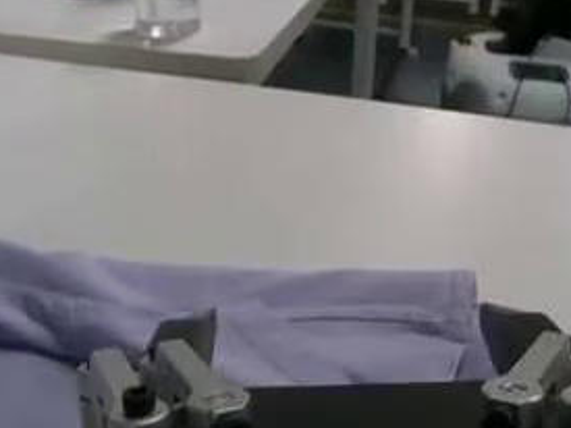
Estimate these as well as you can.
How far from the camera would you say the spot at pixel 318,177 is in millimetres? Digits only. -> 494
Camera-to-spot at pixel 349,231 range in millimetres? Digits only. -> 437
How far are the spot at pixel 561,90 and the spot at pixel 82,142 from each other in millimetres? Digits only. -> 1863
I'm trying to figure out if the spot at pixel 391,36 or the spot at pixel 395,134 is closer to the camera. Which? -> spot at pixel 395,134
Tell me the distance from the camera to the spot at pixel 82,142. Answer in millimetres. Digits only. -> 541
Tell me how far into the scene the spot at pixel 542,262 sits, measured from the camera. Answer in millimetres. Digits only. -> 407
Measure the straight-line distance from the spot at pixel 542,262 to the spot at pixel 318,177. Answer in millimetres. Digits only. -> 169
